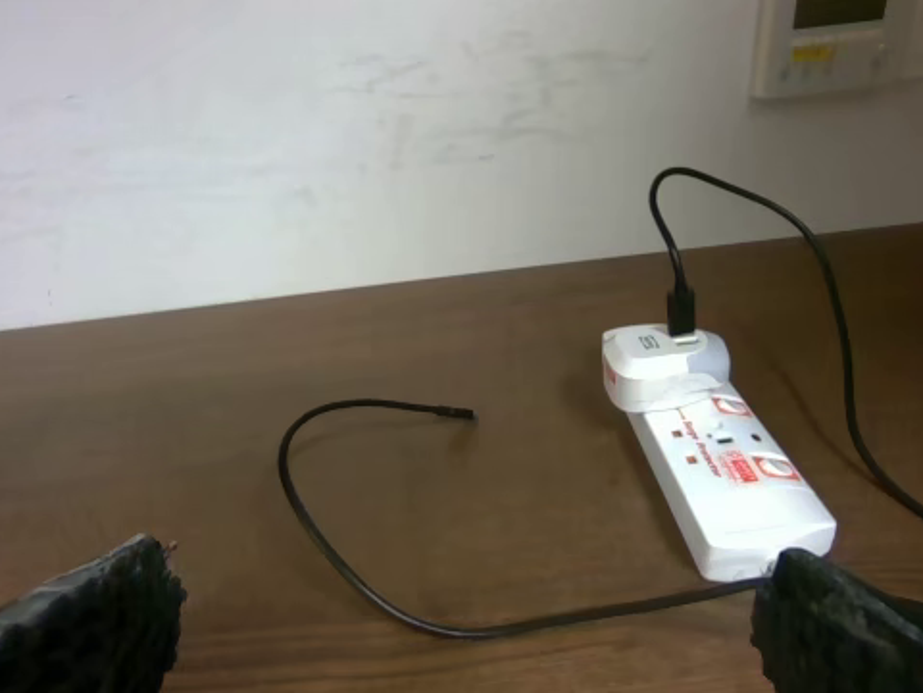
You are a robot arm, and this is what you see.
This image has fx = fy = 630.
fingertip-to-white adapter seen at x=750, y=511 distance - 9.5 in.
